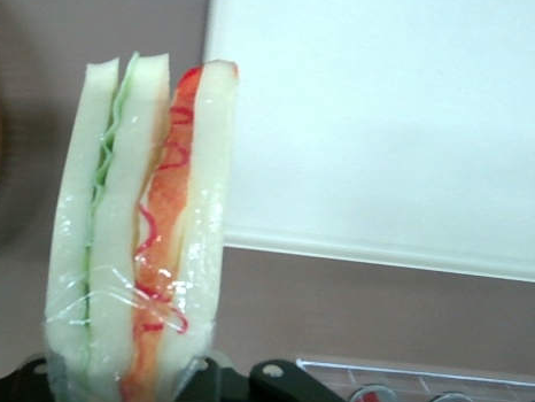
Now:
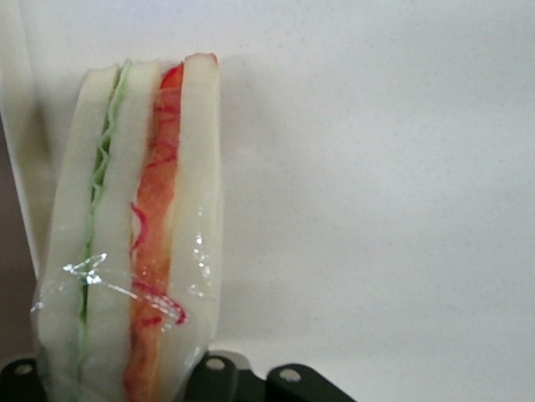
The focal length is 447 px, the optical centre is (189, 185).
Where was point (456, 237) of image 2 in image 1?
[392, 147]
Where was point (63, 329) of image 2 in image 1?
moved
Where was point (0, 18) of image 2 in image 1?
[211, 2]
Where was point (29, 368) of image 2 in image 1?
on the gripper
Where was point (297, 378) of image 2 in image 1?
on the gripper
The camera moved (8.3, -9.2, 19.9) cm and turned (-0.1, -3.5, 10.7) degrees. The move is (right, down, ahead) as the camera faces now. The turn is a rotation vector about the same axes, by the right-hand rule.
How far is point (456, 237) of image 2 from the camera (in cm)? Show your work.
Match in image 1: (392, 147)
Lens distortion: small
Without the rotation = (392, 147) rotated by (0.1, 3.5, -10.7) degrees = (415, 104)
Parallax in y = 104 - 237 = -133 px
Pixels from centre = 104 - 185 = -81 px
Depth = (focal length · move down - pixels from centre · move ahead) / parallax = (447 · (-9.2) - (-81) · 19.9) / (-133) = (-4112.4 - (-1611.9)) / (-133) = -2500.5 / (-133) = 18.8 cm
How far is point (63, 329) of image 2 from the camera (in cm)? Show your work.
Match in image 1: it moved, so can't triangulate
Depth by eye ≈ 11.1 cm
